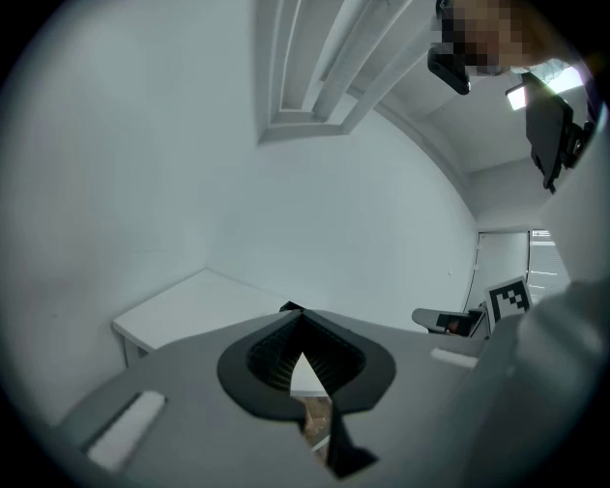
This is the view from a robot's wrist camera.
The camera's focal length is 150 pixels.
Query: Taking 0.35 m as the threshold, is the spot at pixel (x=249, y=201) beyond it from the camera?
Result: yes
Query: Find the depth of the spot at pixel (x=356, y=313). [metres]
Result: It's about 0.970 m away.
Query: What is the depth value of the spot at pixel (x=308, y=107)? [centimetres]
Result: It's roughly 85.5 cm from the lens.
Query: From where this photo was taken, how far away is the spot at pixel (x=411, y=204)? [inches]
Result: The depth is 42.9 in.
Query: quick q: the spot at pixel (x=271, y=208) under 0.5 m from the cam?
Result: no
